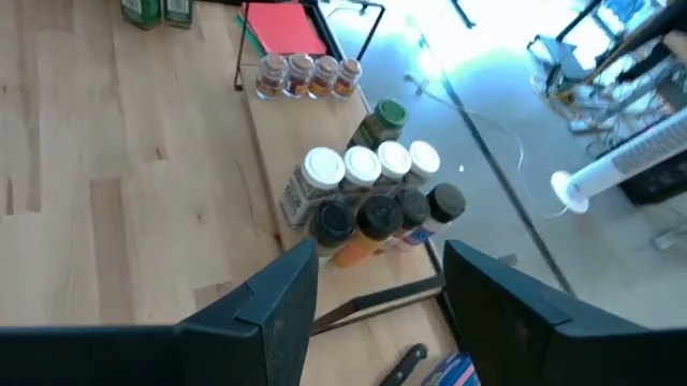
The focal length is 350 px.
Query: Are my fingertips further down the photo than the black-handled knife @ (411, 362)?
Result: No.
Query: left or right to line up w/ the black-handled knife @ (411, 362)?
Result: Right.
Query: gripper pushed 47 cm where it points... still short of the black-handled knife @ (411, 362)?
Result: No.
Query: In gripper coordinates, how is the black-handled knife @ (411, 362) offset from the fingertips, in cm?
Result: 6.8 cm right, 30.3 cm down, 24.4 cm forward.
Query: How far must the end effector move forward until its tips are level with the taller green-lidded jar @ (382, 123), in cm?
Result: 35.5 cm.
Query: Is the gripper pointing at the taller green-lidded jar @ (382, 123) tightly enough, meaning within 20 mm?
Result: No.
